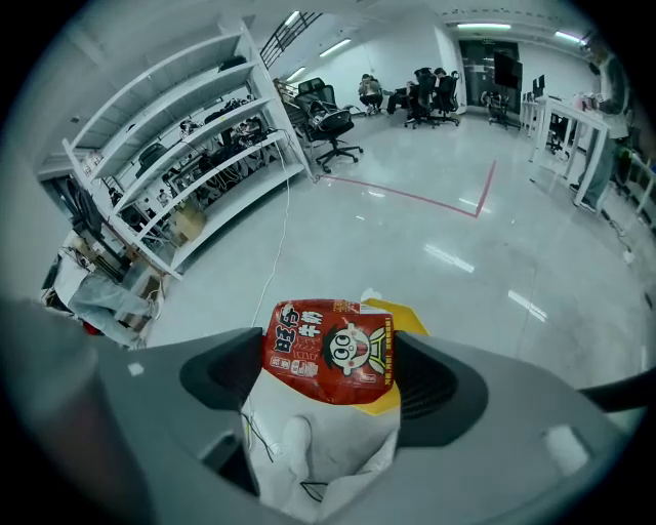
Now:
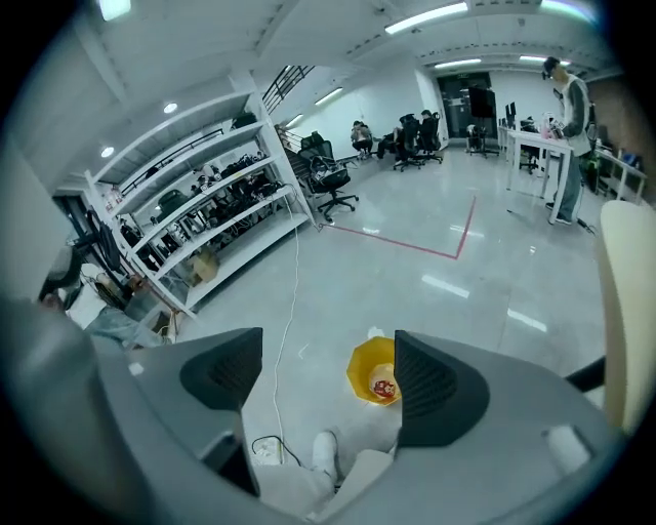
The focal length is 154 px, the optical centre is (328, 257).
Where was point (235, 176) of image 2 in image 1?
[219, 120]
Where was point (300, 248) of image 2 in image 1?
[292, 200]
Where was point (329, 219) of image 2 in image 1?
[327, 171]
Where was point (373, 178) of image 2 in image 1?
[381, 134]
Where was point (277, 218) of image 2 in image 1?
[269, 171]
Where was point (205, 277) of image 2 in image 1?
[190, 235]
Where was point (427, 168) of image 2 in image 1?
[442, 129]
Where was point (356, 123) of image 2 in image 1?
[365, 76]
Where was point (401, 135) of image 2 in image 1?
[415, 90]
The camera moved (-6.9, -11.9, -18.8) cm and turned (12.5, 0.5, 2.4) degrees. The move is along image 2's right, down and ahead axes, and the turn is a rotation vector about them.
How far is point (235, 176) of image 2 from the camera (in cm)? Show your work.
In image 1: (219, 120)
Lens distortion: too large to triangulate
Estimated depth ≈ 134.9 cm
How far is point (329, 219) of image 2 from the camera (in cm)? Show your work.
In image 1: (327, 171)
Lens distortion: small
With the camera's turn undone = (327, 171) rotated by (-12.5, -0.5, -2.4) degrees = (323, 211)
Shift in y = 211 - 219 = -8 px, too small to triangulate
Estimated depth ≈ 208.3 cm
